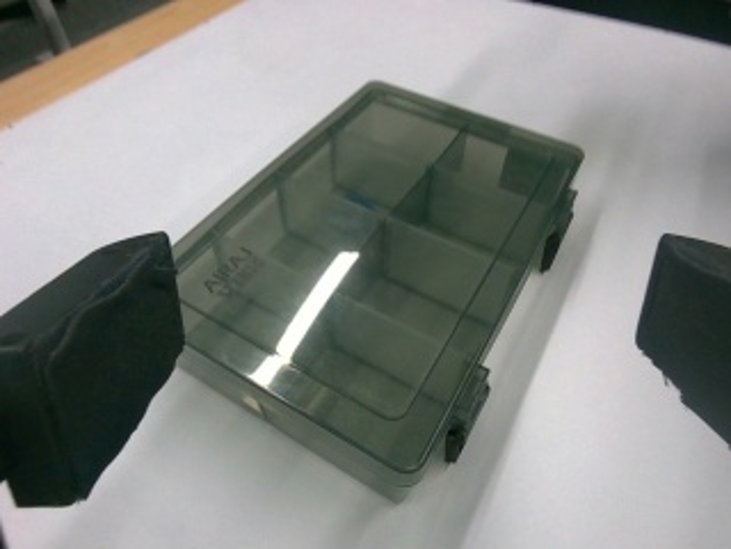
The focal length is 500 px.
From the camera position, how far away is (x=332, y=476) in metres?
0.195

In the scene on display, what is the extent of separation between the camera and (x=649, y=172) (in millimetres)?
325

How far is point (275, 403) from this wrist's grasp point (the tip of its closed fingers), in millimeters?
90

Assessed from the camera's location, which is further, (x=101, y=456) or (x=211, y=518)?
(x=211, y=518)

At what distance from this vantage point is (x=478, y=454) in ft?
0.660

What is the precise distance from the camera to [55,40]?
60.98 inches

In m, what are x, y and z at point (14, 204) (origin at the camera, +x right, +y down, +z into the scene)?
(-0.208, -0.041, 0.295)

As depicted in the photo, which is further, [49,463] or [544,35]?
[544,35]

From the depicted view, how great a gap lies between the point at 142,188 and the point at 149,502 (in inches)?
7.49

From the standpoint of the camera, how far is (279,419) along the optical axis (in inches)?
7.76

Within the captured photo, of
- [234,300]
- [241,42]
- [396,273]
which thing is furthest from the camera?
[241,42]

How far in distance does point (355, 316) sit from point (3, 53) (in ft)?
6.225

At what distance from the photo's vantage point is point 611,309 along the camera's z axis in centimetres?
24.9

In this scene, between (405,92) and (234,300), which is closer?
(234,300)

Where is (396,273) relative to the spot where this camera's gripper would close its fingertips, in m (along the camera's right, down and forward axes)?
(0.009, 0.004, 0.142)

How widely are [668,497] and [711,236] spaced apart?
0.552 ft

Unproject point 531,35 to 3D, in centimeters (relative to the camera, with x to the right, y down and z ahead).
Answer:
(15.5, -22.4, 46.0)

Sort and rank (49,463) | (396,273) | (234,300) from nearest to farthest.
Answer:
(49,463) < (234,300) < (396,273)

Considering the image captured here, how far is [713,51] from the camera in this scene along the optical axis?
0.448 m

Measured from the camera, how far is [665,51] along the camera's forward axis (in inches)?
17.55

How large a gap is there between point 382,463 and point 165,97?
331 mm

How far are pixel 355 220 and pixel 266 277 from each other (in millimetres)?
56

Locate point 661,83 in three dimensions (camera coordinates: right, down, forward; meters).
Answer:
(0.245, -0.158, 0.404)

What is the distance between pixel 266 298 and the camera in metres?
0.200

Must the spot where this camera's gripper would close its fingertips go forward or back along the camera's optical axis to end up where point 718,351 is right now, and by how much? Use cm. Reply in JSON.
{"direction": "back", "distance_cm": 3.7}

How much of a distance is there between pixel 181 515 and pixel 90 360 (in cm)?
14.6

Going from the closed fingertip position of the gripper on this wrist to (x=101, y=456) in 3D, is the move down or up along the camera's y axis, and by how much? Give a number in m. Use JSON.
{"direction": "down", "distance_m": 0.030}
